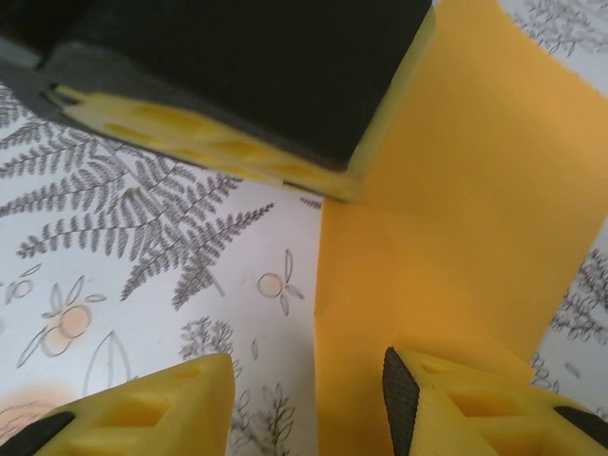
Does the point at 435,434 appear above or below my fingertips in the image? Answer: below
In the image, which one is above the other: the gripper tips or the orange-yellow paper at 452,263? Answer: the orange-yellow paper at 452,263
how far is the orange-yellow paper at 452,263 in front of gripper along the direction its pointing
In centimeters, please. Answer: 3.5
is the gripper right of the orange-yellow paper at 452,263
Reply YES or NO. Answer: NO
